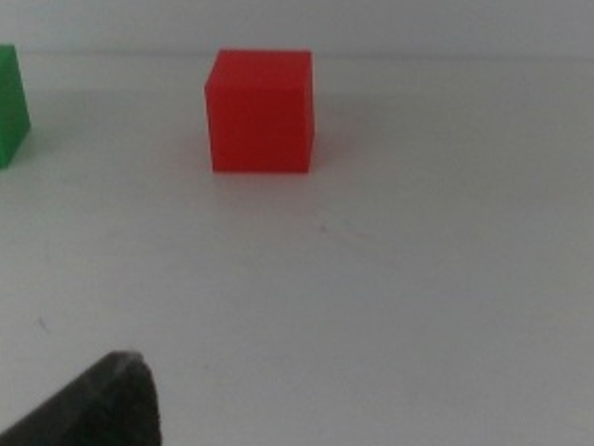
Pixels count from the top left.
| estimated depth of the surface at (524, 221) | 455 mm |
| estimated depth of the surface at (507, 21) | 626 mm |
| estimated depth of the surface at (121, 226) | 450 mm |
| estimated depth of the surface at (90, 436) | 97 mm |
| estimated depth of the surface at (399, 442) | 338 mm |
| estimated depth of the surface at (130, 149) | 509 mm |
